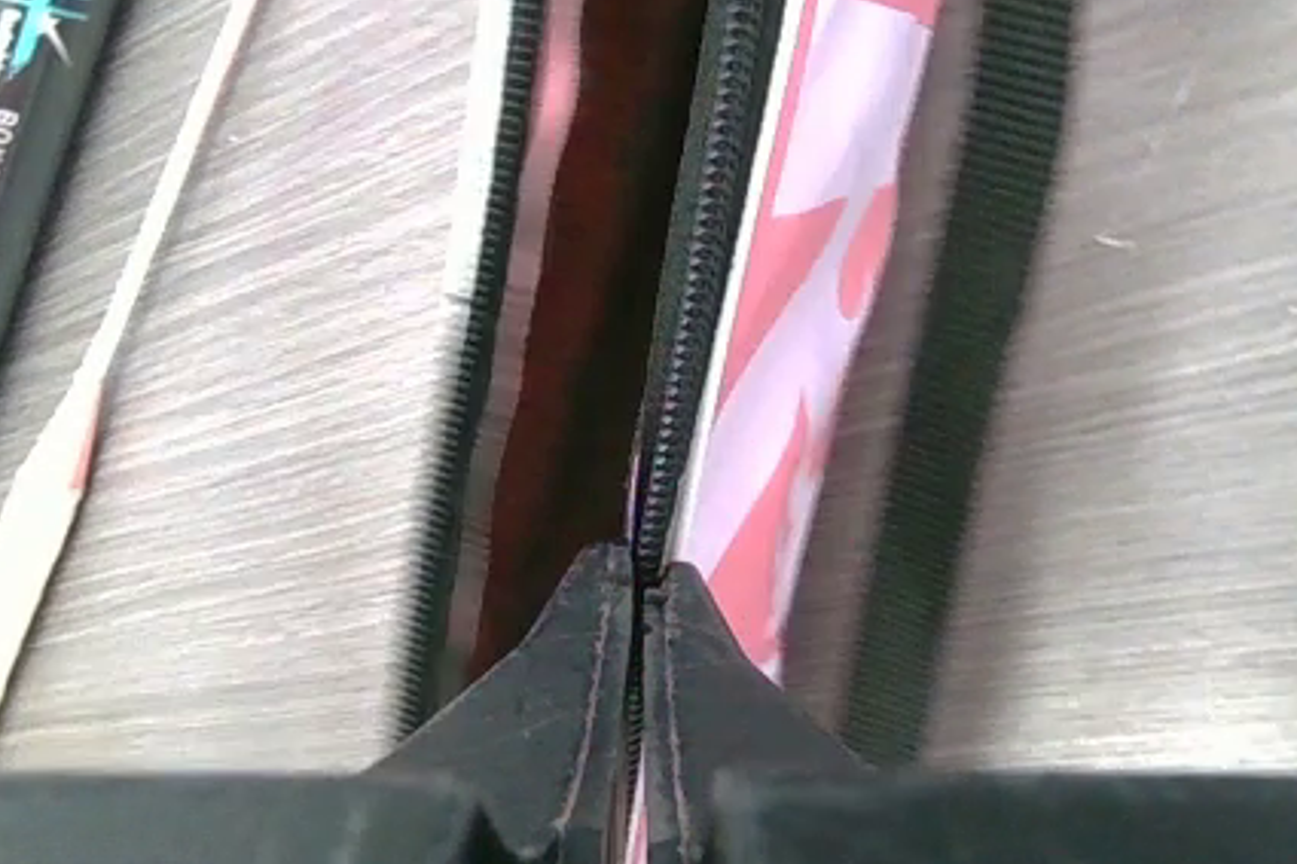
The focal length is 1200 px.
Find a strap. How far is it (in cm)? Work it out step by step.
Pixel: (1014, 117)
Opposite edges: (947, 227), (1037, 243)
Span in pixels = √((1037 - 947)² + (243 - 227)²) = 91 px
Physical span ≈ 2.3 cm
Distance = focal length · physical span / span in pixels = 1200 · 2.3 / 91 = 30.3 cm
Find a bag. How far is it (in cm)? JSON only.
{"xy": [718, 257], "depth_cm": 14.1}
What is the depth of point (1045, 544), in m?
0.288
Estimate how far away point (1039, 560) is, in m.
0.289
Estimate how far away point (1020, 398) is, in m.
0.293
